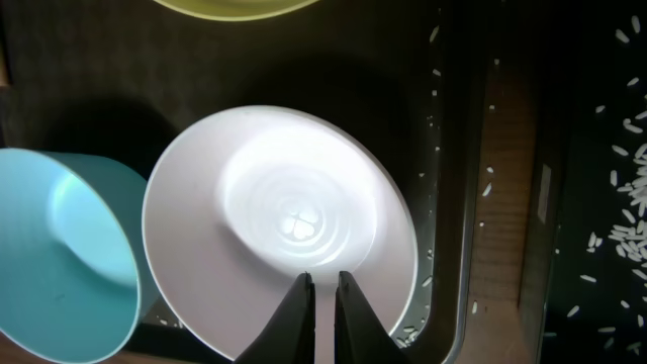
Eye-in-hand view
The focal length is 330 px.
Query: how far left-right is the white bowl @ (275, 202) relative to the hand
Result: left by 1.0 inches
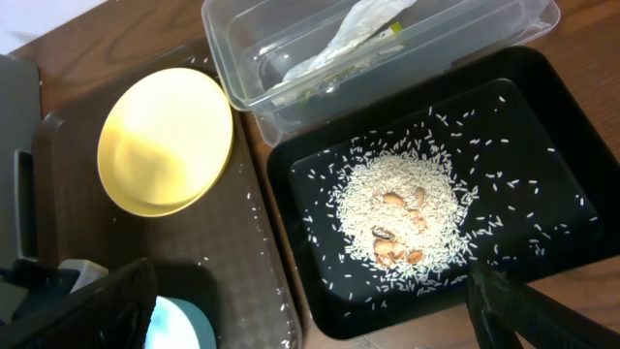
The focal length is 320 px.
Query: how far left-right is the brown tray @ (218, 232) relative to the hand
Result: left by 3.9 inches
